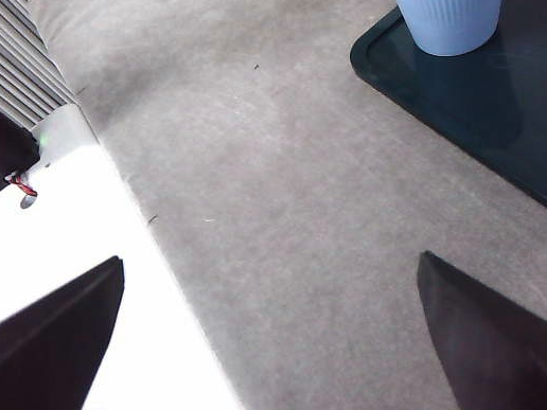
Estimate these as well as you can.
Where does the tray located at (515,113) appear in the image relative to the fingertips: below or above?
Above
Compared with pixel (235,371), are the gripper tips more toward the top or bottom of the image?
Top
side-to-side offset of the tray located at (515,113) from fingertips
Right: 14.6 centimeters
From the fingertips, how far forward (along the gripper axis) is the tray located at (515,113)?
17.0 centimeters
